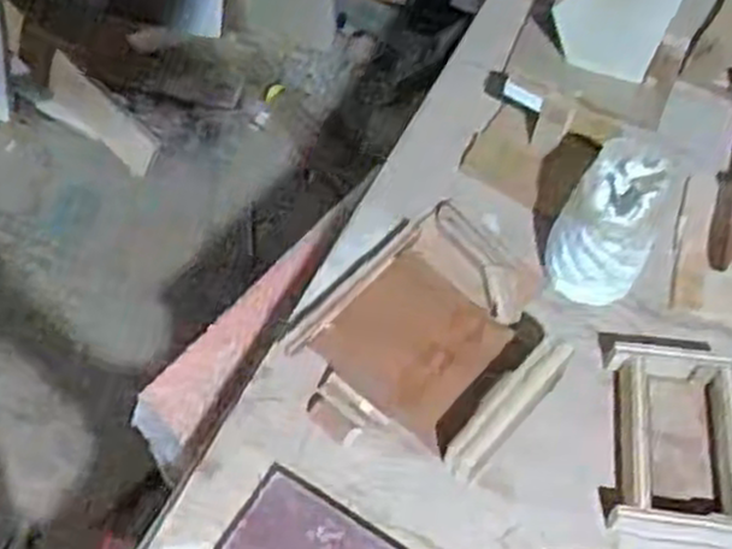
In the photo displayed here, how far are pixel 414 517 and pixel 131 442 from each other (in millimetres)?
863

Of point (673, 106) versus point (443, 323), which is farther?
point (673, 106)

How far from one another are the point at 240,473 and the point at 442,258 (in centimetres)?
20.9

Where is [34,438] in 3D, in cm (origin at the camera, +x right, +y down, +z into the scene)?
(-50.2, 24.9, 134.9)

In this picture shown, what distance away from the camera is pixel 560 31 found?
28.54 inches

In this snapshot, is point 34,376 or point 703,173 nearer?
point 703,173

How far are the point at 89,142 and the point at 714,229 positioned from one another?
4.035ft

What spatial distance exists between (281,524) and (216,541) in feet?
0.146

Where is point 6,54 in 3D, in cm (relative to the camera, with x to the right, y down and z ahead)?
(-68.6, -42.0, 170.0)

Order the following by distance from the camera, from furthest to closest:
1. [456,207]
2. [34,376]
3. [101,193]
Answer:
1. [101,193]
2. [34,376]
3. [456,207]

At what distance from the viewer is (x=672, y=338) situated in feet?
2.043

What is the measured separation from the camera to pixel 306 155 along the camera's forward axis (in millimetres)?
1651

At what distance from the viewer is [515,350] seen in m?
0.594

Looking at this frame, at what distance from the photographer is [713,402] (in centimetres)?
60.5

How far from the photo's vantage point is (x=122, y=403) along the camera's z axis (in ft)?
4.483

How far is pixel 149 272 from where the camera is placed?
1.517 metres

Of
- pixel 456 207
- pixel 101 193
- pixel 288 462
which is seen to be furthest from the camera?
pixel 101 193

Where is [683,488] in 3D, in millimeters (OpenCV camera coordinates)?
(202, 136, 586)

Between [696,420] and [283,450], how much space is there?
27.0cm

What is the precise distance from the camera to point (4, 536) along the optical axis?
130.0cm

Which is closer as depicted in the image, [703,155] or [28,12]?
[703,155]

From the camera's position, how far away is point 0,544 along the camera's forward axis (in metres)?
1.297

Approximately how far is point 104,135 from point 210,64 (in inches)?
9.09
